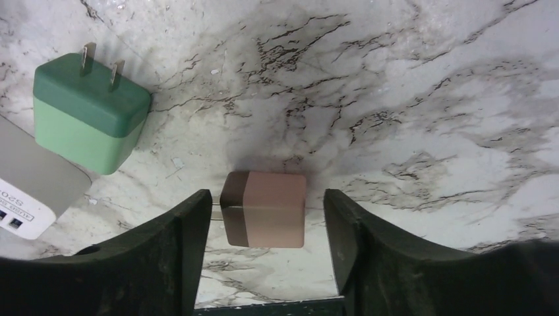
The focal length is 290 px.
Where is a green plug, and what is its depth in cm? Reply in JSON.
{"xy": [89, 112], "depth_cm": 12.2}
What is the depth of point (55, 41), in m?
0.133
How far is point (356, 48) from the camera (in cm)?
12.0
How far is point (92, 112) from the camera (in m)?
0.122
